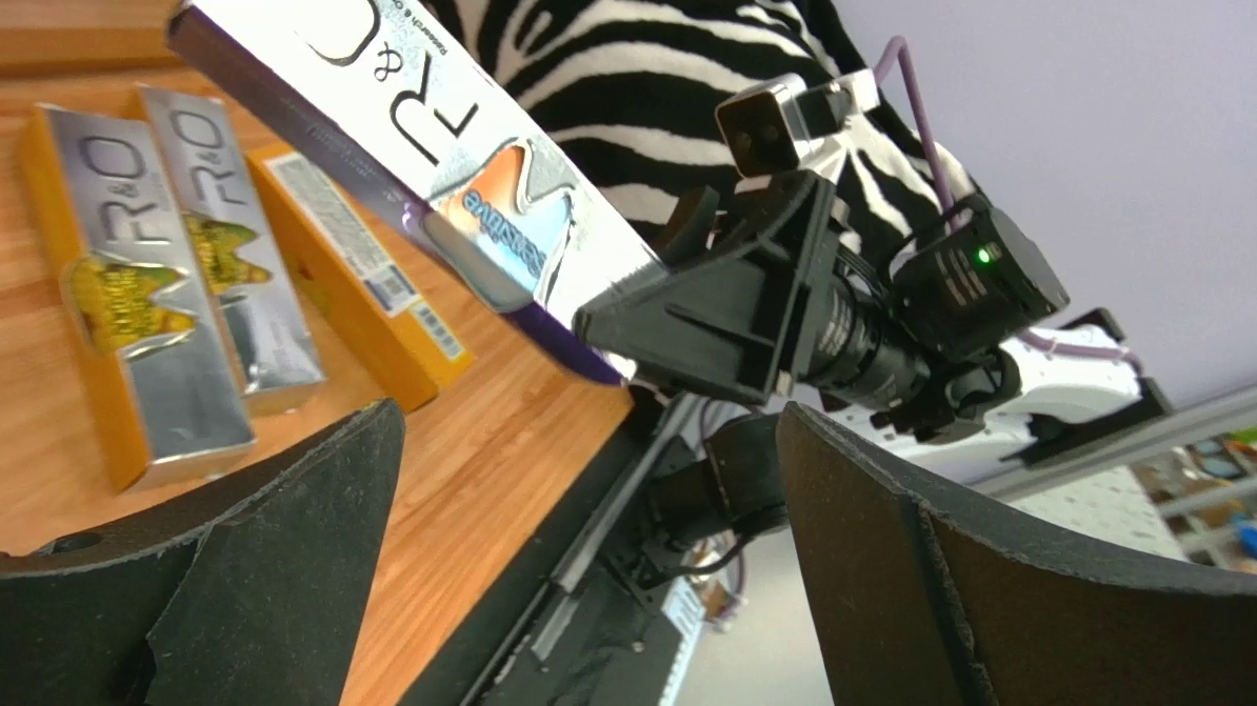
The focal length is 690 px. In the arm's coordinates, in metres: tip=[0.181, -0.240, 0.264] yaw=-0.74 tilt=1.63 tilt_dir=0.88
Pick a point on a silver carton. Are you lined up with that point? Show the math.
Silver carton: pixel (243, 270)
Where the gripper would land if lowered straight down: (150, 685)
Gap right in the image ~ -0.050 m (as if seen from straight overhead; perspective puts the point's pixel right of the landing spot)
Gap up in the image ~ 0.183 m
Image right, in the arm's axes = (cos(yaw), sin(yaw)) = (cos(-0.74), sin(-0.74)) = (0.738, -0.674)
Image up, in the arm's axes = (-sin(yaw), cos(yaw)) = (0.674, 0.738)
Move = gap right * image right + gap up * image up = -0.050 * (0.738, -0.674) + 0.183 * (0.674, 0.738) = (0.086, 0.169) m
New position = tip + move = (0.181, -0.240) + (0.086, 0.169) = (0.267, -0.071) m
Distance to move = sqrt(0.086**2 + 0.169**2) = 0.190 m
Lined up (within 0.02 m)? 0.190 >= 0.02, so no
